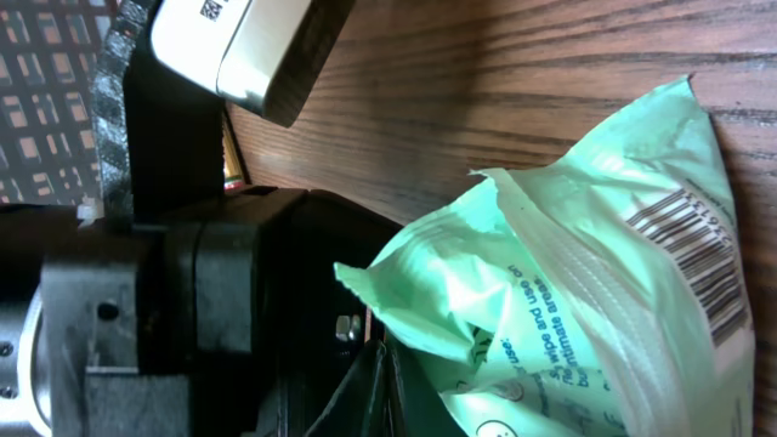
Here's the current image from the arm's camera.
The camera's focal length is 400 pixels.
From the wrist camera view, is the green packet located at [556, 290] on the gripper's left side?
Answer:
no
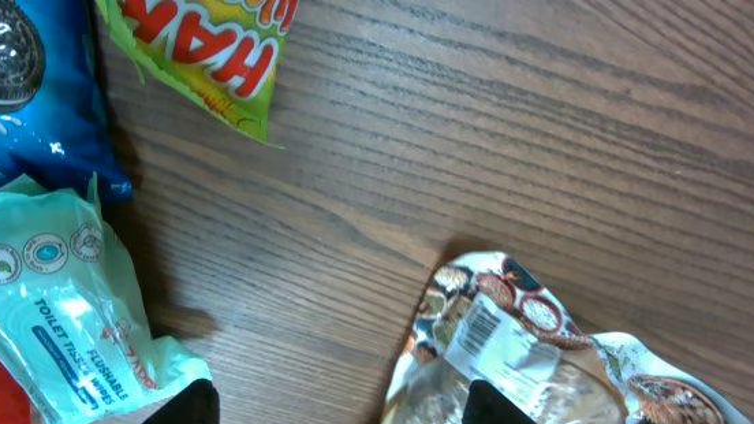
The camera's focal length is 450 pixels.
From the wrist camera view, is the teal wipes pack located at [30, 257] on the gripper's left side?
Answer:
yes
